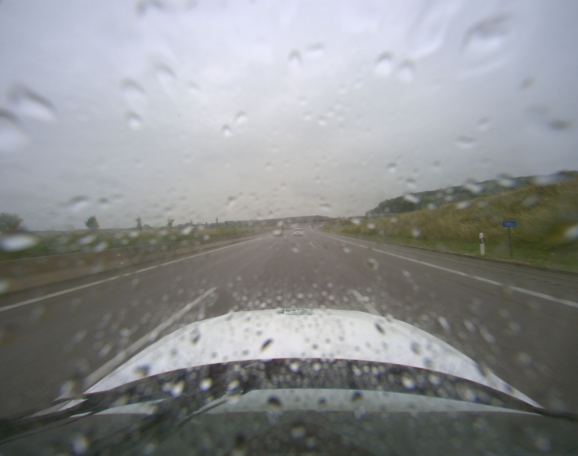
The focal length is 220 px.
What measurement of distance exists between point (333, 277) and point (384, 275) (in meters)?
1.72

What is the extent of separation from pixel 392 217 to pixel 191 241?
28912 millimetres

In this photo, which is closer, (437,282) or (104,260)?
(437,282)

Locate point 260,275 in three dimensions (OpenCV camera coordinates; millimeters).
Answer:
(-1064, 1556, 6993)

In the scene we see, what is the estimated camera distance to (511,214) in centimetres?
1370

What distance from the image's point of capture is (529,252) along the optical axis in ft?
34.1

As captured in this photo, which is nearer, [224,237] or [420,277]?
[420,277]

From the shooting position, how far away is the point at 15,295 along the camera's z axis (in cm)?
523

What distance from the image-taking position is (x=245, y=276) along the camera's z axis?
6.89 metres

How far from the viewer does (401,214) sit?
31.9m

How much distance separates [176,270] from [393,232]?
25374 mm

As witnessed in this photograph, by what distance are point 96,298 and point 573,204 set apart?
19832 millimetres

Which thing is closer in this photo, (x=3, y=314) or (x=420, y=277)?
(x=3, y=314)

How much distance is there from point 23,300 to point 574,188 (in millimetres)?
23123

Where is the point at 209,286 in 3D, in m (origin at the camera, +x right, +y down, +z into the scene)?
(-2.21, 1.55, 5.73)

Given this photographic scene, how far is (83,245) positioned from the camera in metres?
8.38

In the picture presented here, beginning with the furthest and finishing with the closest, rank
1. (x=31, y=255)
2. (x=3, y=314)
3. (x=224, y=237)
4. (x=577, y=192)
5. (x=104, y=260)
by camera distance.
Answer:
1. (x=224, y=237)
2. (x=577, y=192)
3. (x=104, y=260)
4. (x=31, y=255)
5. (x=3, y=314)

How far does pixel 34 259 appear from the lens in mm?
5898

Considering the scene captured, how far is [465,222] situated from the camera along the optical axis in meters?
16.4

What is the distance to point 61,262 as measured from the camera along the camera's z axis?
258 inches

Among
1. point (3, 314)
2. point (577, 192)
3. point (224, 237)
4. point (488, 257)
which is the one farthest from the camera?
point (224, 237)

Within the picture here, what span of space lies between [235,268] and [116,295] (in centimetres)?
382

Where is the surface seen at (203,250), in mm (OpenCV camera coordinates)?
(-6310, 1688, 15316)
